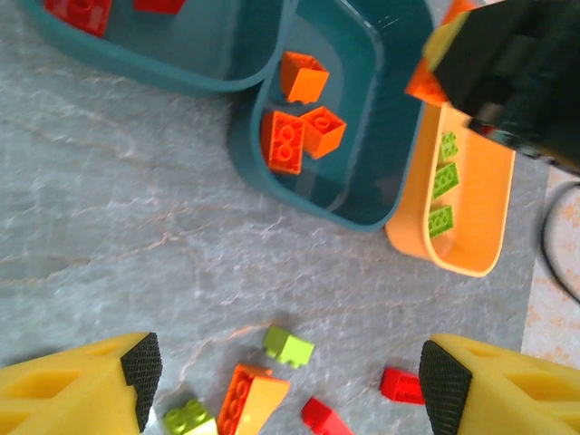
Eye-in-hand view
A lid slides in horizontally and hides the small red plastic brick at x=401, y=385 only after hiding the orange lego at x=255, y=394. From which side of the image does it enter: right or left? Left.
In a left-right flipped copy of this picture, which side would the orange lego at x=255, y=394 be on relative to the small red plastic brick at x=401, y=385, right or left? Right.
